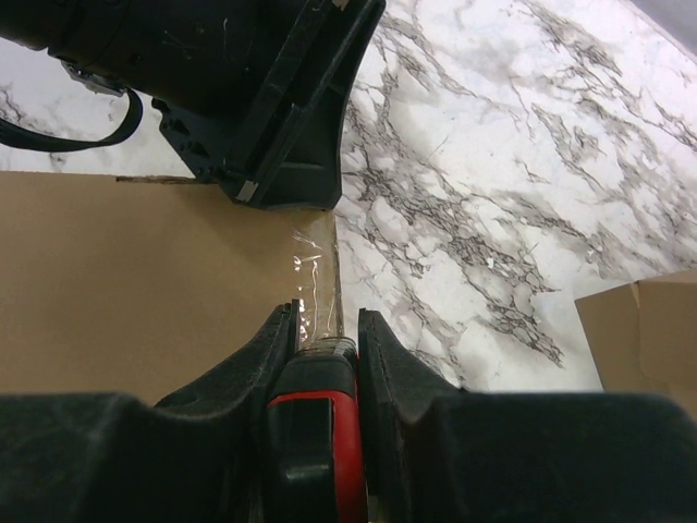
Pick the nearer of point (574, 274) and point (330, 493). -> Point (330, 493).
Pick the nearer of point (93, 99) and point (279, 218). -> Point (279, 218).
Pick the nearer of point (382, 162) and point (85, 204). -> Point (85, 204).
Tell me the distance from the camera to point (538, 185). A rough figure will do. -> 14 inches.
If you measured straight from point (382, 162) to point (85, 204) with a ruler, what would you get? A rough figure will do. -> 8 inches.
